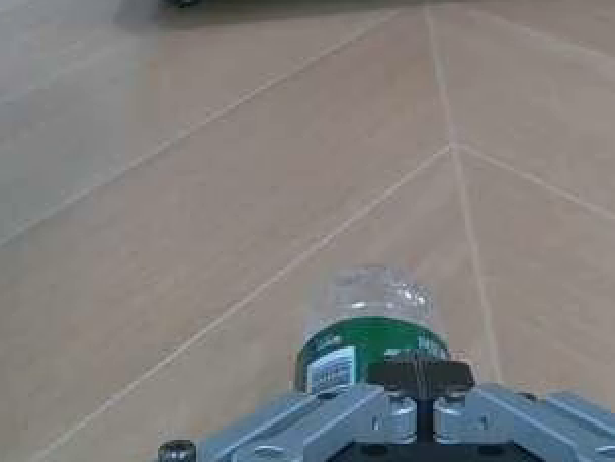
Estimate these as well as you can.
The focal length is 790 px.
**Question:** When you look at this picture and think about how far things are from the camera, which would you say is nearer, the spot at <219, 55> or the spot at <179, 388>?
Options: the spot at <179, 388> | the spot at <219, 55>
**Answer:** the spot at <179, 388>

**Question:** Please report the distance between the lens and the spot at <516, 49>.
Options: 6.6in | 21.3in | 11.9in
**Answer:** 21.3in

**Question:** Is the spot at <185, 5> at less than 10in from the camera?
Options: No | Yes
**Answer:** No

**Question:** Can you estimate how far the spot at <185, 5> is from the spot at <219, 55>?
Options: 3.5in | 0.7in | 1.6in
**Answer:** 3.5in

